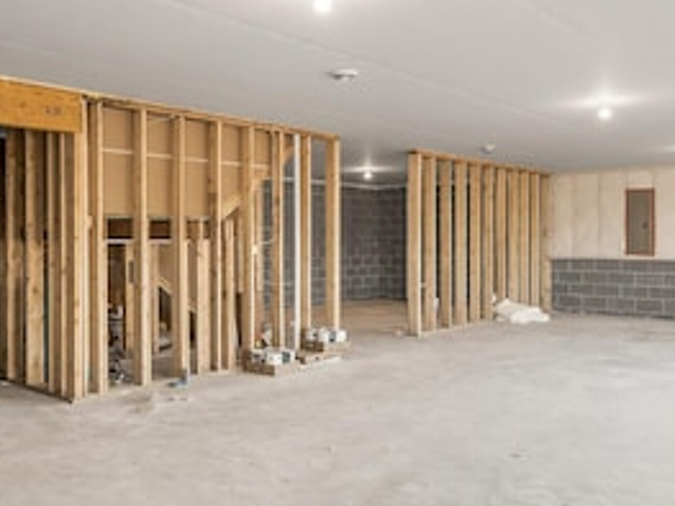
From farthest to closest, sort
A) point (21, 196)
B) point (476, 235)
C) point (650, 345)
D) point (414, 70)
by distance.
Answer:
point (476, 235) > point (650, 345) > point (21, 196) > point (414, 70)

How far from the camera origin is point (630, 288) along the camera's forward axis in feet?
36.9

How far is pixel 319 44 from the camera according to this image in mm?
4251

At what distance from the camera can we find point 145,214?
5.69 m

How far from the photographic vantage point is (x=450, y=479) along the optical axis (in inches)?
139

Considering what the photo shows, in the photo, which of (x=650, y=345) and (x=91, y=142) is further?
(x=650, y=345)

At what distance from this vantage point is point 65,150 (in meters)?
5.42

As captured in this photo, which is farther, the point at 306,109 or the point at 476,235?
the point at 476,235

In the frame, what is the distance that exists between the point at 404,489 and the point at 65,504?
60.4 inches

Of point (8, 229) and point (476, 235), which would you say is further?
point (476, 235)

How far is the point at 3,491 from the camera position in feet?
10.6

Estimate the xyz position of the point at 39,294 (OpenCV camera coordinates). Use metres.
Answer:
(-2.42, 0.34, 5.69)

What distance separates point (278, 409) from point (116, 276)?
2529 millimetres

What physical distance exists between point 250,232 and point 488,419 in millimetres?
2939

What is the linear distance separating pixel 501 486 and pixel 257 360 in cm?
327

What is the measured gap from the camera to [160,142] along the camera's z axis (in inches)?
238

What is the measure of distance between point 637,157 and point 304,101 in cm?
583

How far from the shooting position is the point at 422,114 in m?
6.62

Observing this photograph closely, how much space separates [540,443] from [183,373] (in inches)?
114

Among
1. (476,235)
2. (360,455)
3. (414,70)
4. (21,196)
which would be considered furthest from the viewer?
(476,235)

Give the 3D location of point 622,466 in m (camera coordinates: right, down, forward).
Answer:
(1.44, 1.09, 3.78)

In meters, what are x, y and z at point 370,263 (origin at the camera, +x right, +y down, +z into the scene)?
(0.60, 0.22, 14.07)

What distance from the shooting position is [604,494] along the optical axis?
11.0 ft
